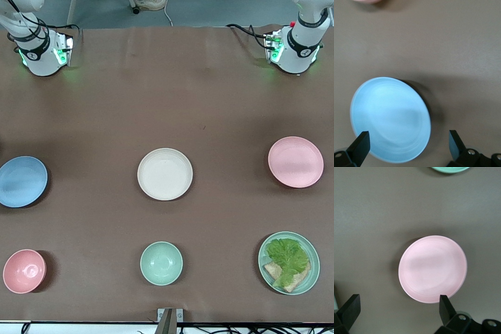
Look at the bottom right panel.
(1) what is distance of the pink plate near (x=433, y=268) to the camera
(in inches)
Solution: around 16.0 in
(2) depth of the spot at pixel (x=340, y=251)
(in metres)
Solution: around 0.349 m
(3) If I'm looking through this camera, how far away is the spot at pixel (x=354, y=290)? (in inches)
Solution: around 14.8 in
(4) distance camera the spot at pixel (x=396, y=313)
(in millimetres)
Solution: around 415 mm
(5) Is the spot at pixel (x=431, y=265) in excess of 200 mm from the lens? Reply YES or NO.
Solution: YES
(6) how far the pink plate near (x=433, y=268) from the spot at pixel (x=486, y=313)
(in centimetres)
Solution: around 26.2 cm
